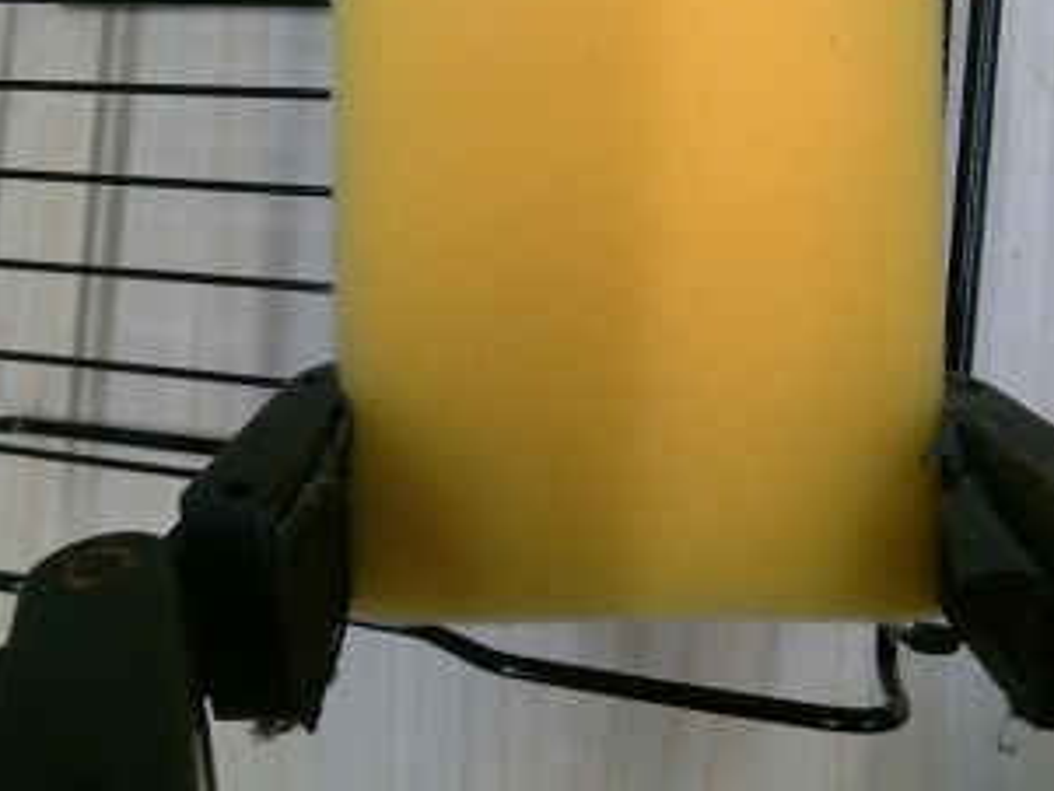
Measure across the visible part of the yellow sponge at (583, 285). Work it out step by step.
Physical size ≈ 6.8 cm
Edge pixels: (341, 285), (940, 285)
Size in the image = 940 - 341 = 599 px
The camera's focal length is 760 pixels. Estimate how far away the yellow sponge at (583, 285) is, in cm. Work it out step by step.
Depth = focal length * physical size / size in the image = 760 * 6.8 / 599 = 8.6 cm
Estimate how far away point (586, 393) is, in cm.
8.5
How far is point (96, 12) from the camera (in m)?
0.188
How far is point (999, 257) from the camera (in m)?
0.151
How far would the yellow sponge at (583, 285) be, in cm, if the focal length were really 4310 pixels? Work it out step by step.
Depth = focal length * physical size / size in the image = 4310 * 6.8 / 599 = 48.9 cm
